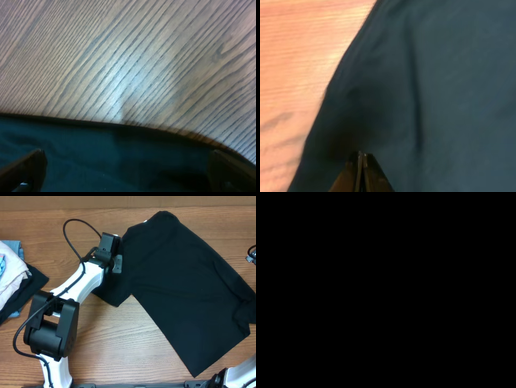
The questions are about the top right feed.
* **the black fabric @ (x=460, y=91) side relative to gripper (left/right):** right
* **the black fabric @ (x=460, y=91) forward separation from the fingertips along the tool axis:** 7.2 centimeters
